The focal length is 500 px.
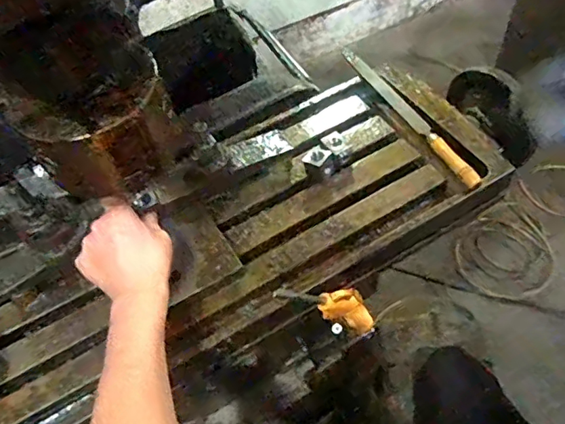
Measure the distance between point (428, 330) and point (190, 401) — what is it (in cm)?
76.6

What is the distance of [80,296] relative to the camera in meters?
0.546

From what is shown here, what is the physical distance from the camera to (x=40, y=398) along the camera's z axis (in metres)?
0.475

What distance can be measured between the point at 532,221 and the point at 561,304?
0.244 metres

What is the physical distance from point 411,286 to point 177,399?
0.949m

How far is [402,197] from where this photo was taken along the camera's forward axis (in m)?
0.566

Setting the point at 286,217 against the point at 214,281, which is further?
the point at 286,217

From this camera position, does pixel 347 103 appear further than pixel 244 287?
Yes

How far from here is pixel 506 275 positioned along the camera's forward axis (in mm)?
1435

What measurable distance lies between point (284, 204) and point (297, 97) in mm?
175

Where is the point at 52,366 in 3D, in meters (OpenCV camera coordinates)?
(-0.228, 0.153, 0.500)

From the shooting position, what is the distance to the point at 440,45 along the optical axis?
7.736 feet

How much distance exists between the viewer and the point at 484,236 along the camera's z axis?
1.486 meters

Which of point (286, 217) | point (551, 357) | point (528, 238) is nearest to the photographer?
point (286, 217)

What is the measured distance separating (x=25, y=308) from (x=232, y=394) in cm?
26.3

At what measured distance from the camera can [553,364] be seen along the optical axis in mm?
1317

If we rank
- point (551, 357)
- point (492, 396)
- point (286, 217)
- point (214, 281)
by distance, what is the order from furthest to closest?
point (551, 357)
point (492, 396)
point (286, 217)
point (214, 281)

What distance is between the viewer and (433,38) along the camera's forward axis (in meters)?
2.320

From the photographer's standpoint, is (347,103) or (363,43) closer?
(347,103)

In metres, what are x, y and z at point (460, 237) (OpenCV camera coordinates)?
(0.523, 0.075, 1.484)

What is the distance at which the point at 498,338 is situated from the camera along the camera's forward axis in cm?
135.9

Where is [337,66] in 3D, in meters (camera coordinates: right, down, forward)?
(0.232, -0.618, 2.146)

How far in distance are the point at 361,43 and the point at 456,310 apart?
1242 millimetres
